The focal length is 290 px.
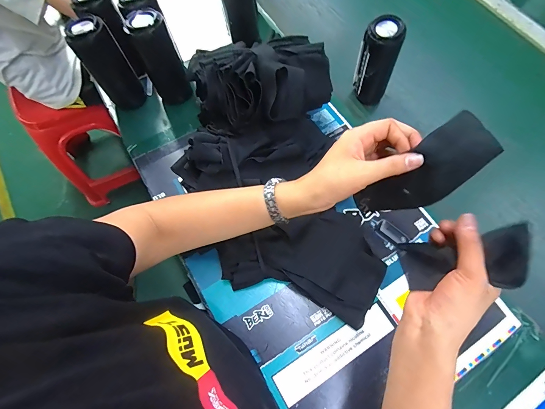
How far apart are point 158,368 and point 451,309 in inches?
10.05

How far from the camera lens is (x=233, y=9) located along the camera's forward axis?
0.54 meters

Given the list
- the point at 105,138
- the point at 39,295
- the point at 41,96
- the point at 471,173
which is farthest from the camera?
the point at 105,138

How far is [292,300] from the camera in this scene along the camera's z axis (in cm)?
42.8

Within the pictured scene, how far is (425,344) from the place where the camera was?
26.8 centimetres

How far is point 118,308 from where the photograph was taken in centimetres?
23.7

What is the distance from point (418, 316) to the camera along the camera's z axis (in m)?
0.28

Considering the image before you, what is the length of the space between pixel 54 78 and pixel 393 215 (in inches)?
36.52

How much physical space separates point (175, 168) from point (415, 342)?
0.40 meters

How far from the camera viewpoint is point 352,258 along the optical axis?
1.371 ft

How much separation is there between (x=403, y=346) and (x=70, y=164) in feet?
3.78

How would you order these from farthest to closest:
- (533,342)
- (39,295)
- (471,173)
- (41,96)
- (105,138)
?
1. (105,138)
2. (41,96)
3. (533,342)
4. (471,173)
5. (39,295)

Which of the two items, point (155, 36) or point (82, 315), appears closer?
point (82, 315)

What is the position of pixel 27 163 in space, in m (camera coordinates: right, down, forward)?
(-1.067, -0.174, 1.316)

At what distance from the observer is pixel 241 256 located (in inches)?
16.51

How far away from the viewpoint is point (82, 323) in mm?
200

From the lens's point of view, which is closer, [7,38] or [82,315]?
[82,315]

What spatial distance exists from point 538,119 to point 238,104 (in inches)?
27.63

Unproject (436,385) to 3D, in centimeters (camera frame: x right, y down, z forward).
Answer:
(15.0, 16.6, 25.6)

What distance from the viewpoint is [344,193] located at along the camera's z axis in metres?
0.32

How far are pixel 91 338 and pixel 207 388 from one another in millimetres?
105

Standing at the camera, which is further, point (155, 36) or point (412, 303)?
point (155, 36)

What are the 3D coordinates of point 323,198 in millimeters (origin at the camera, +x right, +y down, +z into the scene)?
(58, -7, 321)
